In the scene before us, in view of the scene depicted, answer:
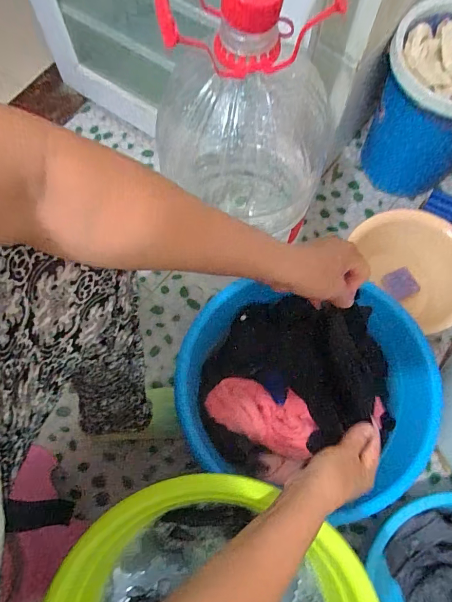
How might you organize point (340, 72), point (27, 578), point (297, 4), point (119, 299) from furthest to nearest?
point (340, 72), point (27, 578), point (297, 4), point (119, 299)

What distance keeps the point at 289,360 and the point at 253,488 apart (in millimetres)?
317

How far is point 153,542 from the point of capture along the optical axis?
0.461 m

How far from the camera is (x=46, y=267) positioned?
0.328m

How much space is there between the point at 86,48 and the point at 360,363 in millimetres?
903

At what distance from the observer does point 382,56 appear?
858mm

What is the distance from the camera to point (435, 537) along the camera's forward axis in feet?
1.987

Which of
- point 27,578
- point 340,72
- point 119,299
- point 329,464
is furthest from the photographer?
point 340,72

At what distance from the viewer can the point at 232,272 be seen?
0.359m

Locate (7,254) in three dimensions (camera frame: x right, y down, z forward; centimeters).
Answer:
(-18.6, -3.5, 32.3)

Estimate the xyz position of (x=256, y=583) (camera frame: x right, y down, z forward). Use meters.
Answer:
(0.024, 0.218, 0.248)

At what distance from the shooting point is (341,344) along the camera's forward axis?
2.242ft

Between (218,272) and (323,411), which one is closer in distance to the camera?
(218,272)

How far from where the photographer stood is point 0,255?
1.064 feet

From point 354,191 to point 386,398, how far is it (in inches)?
21.41

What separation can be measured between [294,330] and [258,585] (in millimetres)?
488

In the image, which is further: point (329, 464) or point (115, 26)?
point (115, 26)

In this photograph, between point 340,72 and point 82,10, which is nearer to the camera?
point 340,72

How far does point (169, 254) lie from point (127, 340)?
0.537 ft

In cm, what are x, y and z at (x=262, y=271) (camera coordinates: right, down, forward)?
(3.4, -2.2, 35.8)

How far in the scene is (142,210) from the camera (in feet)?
0.969

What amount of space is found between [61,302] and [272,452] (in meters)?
0.450

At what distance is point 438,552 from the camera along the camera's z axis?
0.592 metres
